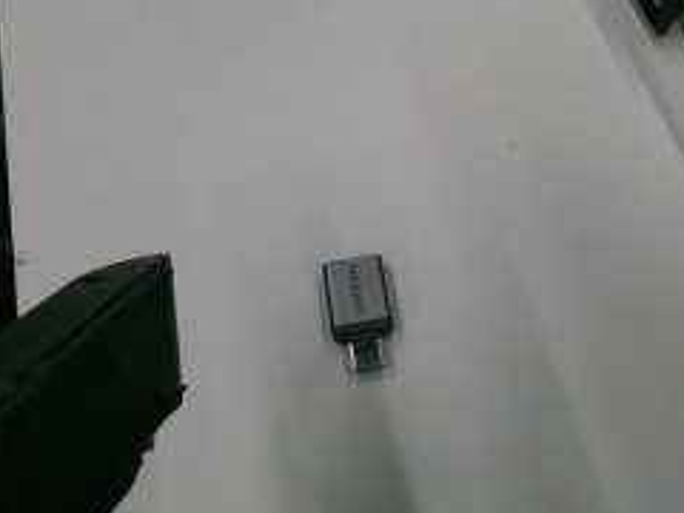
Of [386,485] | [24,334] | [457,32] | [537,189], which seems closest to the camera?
[24,334]

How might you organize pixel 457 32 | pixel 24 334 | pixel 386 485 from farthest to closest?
1. pixel 457 32
2. pixel 386 485
3. pixel 24 334

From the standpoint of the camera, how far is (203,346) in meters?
0.15

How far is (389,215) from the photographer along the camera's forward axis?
160mm

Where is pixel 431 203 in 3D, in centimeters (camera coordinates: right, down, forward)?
(2.4, -1.4, 16.0)

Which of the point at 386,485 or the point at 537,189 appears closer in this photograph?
the point at 386,485

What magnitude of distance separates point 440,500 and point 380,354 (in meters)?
0.03

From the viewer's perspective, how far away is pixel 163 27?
7.49 inches

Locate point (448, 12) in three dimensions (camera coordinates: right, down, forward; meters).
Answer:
(0.033, -0.074, 0.183)

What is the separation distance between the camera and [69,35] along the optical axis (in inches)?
7.58

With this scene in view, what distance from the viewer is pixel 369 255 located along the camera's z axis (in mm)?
157

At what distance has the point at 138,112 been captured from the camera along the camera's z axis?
18.0cm

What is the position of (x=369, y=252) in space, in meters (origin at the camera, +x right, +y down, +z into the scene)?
(0.007, -0.001, 0.157)

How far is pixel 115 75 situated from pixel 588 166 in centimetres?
13.7

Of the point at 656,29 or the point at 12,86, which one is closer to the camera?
the point at 656,29

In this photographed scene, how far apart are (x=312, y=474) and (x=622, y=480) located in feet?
0.22

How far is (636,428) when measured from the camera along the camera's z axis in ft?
0.44

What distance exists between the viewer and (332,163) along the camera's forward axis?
168mm

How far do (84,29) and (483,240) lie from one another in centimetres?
13.5

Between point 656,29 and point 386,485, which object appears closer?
point 386,485

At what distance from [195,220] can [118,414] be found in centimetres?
9.2

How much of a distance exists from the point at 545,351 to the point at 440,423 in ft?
0.10

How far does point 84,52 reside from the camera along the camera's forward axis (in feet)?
0.62
